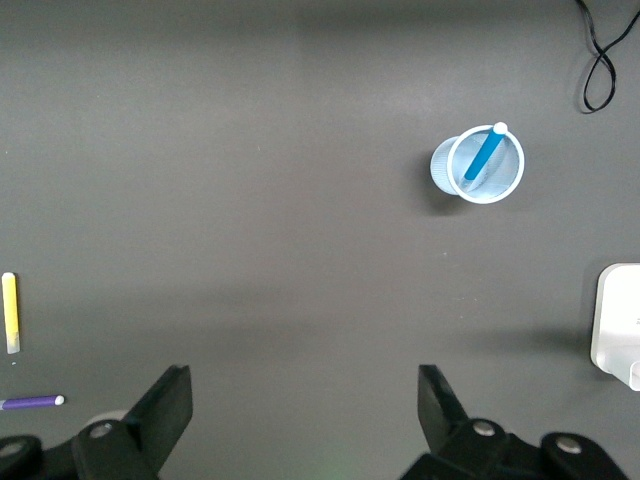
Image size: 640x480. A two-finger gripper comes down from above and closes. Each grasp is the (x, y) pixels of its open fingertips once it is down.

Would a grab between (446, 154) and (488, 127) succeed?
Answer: No

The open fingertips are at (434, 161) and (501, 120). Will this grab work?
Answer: Yes

